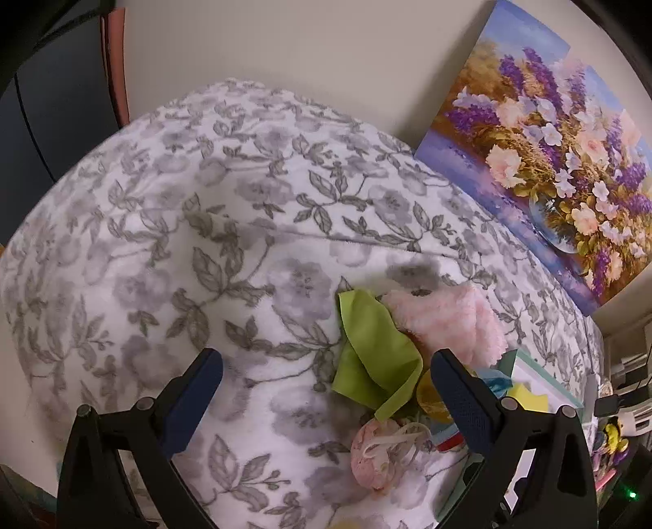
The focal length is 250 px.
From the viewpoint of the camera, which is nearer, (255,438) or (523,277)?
(255,438)

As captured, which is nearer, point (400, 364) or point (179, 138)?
point (400, 364)

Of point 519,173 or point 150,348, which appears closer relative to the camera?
point 150,348

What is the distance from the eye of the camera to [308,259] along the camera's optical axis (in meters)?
0.257

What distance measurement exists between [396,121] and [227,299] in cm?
46.0

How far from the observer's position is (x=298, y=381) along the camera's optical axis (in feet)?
0.673

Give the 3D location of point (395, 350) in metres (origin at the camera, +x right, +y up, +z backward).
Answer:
(0.056, -0.056, -0.187)

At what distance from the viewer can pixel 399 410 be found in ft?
0.611

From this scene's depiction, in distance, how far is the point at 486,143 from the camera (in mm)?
314

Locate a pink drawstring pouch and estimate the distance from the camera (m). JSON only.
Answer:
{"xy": [375, 454], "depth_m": 0.146}

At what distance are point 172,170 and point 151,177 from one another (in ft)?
0.107

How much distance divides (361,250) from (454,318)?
119 mm

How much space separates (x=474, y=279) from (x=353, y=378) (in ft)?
0.720

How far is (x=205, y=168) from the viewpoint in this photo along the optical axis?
0.290m

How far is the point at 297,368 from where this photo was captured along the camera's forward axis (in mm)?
210

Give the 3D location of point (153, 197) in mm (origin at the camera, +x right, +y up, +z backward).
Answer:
(-218, 104, -251)

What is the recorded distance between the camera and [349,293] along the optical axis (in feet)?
0.794

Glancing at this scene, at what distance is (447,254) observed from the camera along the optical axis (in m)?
0.308
